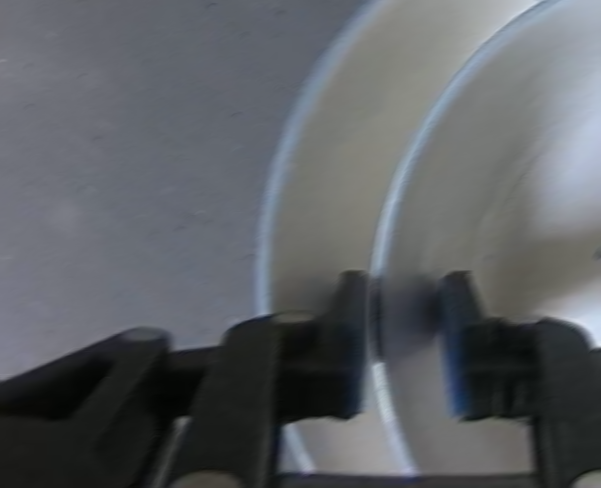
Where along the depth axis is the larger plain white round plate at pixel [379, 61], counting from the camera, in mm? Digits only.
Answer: 152
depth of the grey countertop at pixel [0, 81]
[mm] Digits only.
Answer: 215
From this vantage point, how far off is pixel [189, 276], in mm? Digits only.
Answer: 205
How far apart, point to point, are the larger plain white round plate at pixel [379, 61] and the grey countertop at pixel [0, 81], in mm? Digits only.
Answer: 137
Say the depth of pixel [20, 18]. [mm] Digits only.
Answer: 216
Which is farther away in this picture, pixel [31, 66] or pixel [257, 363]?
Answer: pixel [31, 66]
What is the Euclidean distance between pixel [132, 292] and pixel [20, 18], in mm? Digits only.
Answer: 101
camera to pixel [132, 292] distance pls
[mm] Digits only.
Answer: 206
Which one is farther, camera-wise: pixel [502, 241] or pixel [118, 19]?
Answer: pixel [118, 19]
